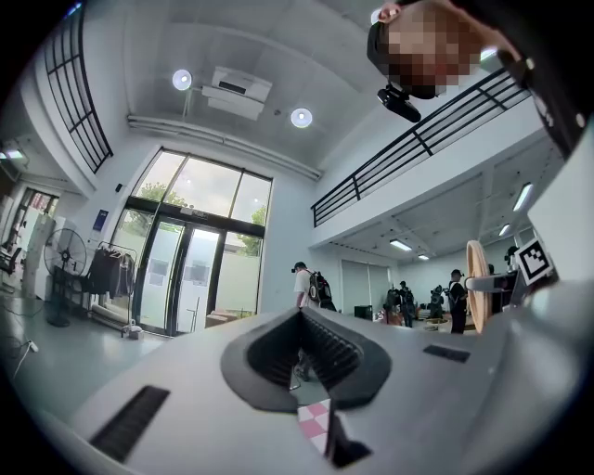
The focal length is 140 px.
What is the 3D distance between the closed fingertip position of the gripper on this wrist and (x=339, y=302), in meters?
4.087

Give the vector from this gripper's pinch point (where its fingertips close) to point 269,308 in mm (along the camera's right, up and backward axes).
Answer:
(-578, -1427, -2614)

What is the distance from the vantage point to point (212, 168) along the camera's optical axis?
3.301m

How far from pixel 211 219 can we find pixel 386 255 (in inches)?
238.33

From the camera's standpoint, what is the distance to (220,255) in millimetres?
2812

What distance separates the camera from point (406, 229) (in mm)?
2692

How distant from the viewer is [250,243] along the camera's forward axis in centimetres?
322.3

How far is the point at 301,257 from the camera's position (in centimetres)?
347.1

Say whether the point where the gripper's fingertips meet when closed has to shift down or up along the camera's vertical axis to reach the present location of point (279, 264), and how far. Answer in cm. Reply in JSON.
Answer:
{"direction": "down", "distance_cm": 56.0}

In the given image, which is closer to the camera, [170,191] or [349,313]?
[170,191]

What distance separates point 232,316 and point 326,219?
9.991 feet

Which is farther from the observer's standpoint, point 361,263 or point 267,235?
point 361,263

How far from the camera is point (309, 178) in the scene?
4444mm

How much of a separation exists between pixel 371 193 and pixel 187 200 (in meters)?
3.939

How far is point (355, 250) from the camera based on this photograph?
4590mm

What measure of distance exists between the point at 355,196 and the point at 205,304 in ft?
12.368

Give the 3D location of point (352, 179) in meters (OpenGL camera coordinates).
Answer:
(1.273, 1.351, -2.951)

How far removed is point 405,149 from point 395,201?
3.558ft

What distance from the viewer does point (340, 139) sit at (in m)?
3.203

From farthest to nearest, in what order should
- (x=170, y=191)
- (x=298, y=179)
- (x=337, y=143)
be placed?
1. (x=298, y=179)
2. (x=337, y=143)
3. (x=170, y=191)

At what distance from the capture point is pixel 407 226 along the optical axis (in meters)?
2.780

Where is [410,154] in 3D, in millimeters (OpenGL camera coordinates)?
(1939, 1430, -1776)

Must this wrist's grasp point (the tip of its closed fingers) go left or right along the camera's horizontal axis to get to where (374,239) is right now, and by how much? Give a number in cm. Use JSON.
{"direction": "right", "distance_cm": 220.7}

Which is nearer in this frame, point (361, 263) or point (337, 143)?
point (337, 143)

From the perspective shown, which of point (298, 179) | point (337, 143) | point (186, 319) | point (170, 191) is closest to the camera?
point (186, 319)

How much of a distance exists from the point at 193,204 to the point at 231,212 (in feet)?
3.091

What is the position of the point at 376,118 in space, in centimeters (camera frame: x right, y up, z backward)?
(185.9, 281.1, -240.2)
